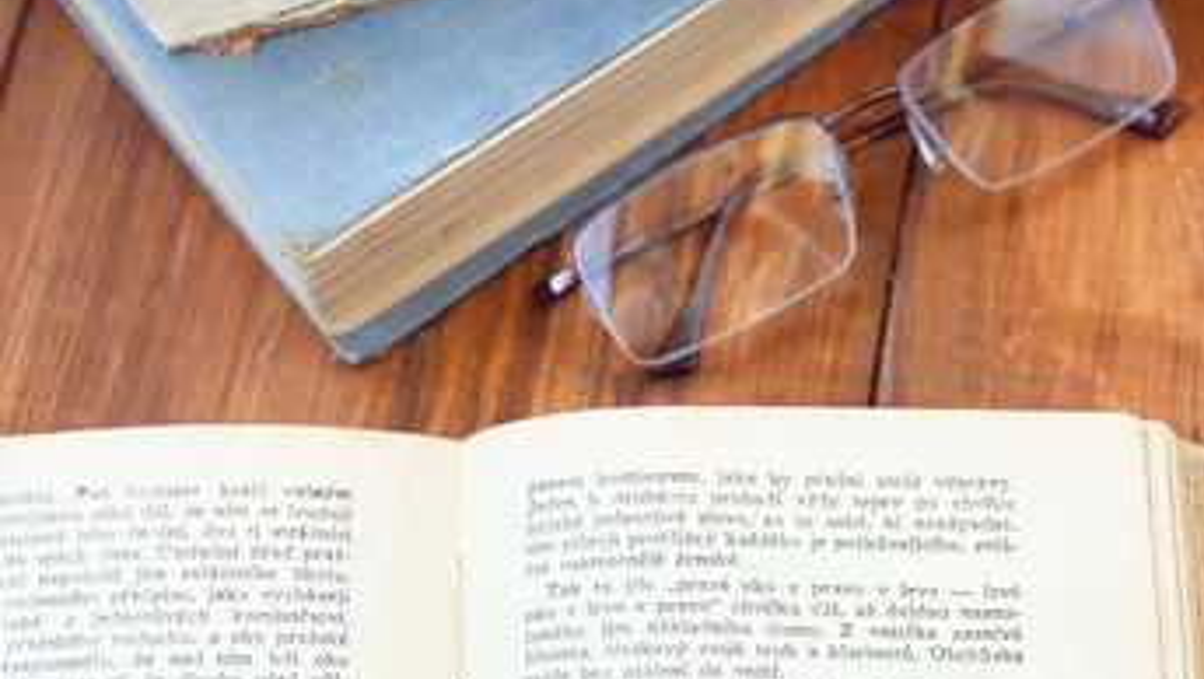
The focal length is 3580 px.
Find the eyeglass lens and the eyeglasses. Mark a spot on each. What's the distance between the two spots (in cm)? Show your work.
Eyeglass lens: at (719, 239), depth ~ 67.9 cm
Eyeglasses: at (803, 183), depth ~ 67.8 cm
Gap across the image ~ 1.9 cm
Depth gap = 67.9 - 67.8 = 0.1 cm
Total distance = sqrt(gap across the image**2 + depth gap**2) = sqrt(1.9**2 + 0.1**2) = 1.9 cm
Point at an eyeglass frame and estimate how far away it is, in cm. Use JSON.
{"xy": [848, 145], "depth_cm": 68.5}
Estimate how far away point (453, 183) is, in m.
0.64
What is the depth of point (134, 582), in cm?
62.4
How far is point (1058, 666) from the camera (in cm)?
62.9
